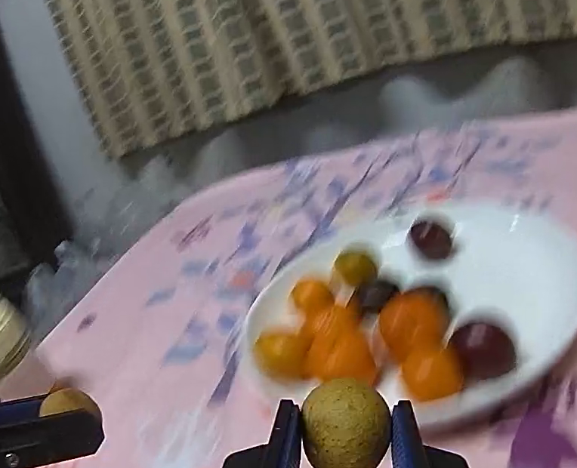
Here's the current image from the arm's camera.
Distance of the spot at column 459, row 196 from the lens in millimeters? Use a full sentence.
From the viewpoint of this photo, the spot at column 459, row 196 is 462mm away.

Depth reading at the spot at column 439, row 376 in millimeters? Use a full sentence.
From the viewpoint of this photo, the spot at column 439, row 376 is 223mm away.

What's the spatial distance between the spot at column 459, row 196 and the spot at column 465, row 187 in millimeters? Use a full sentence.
The straight-line distance between the spot at column 459, row 196 and the spot at column 465, row 187 is 21mm.

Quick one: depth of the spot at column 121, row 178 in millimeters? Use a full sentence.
Along the camera's viewing axis, the spot at column 121, row 178 is 1485mm out.

